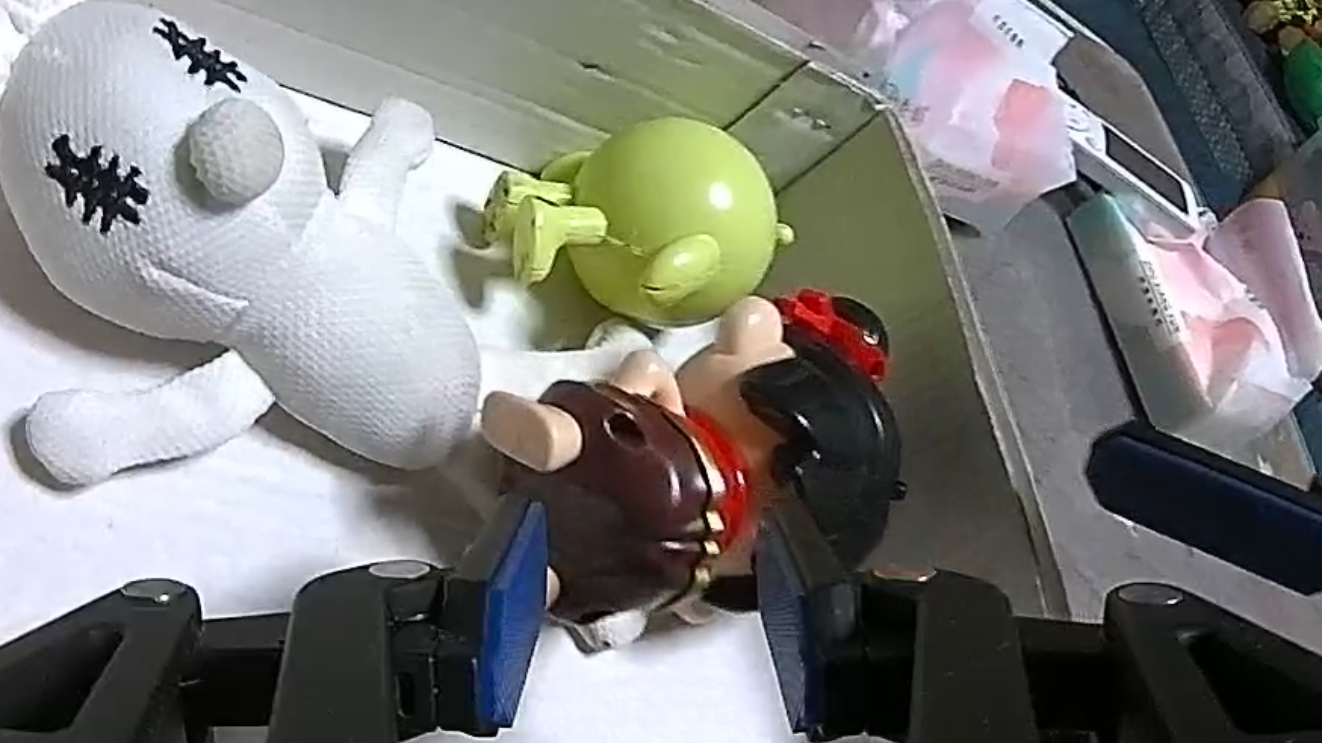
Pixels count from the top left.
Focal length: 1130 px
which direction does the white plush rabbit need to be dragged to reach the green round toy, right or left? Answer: right
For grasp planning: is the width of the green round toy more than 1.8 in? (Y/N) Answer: Y
